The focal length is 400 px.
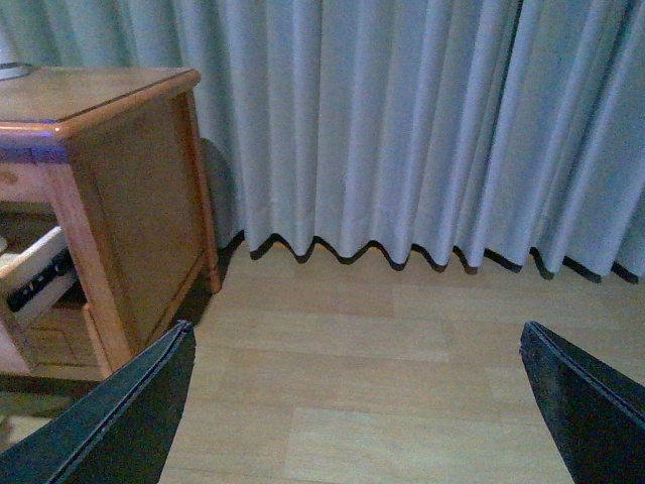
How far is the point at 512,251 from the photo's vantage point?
1.041 metres

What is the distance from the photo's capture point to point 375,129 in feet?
2.978

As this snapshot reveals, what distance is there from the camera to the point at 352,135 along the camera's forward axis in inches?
35.44

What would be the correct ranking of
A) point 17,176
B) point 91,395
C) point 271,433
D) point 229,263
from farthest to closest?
point 229,263 > point 271,433 > point 17,176 > point 91,395

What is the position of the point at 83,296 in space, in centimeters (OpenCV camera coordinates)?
(-33.7, 7.1, 56.1)

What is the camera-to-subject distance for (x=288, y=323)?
90.1 cm

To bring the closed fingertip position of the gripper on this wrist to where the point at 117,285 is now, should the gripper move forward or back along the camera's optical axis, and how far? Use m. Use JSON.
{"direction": "forward", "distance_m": 0.430}

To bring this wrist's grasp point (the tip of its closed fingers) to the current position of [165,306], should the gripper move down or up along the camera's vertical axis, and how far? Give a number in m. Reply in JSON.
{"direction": "down", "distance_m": 0.078}

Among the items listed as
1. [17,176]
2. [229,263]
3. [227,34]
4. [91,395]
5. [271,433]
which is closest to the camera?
[91,395]

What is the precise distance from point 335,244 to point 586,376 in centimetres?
100.8

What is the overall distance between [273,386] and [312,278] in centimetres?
34.8

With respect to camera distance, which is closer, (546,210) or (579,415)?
(579,415)

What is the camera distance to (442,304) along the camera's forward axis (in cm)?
96.2

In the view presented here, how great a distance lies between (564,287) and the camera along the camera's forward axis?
1.027 meters

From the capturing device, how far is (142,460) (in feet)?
0.253

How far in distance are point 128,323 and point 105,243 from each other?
0.408ft

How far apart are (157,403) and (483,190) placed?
96.2 centimetres

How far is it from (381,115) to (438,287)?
1.460ft

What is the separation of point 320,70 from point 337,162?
0.209m

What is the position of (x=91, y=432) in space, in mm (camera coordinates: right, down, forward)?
(-38, 30, 64)

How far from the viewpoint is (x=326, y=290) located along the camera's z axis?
100.2cm

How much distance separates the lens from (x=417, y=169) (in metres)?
0.922

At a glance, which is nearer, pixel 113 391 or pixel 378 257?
pixel 113 391

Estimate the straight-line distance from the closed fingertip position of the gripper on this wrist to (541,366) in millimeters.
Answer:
44

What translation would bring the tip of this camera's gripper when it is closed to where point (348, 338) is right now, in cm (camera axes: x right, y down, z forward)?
(4.7, 17.4, 76.3)

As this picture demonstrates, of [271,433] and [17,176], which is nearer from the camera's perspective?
[17,176]

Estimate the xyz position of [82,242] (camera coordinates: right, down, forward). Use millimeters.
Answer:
(-292, -5, 484)
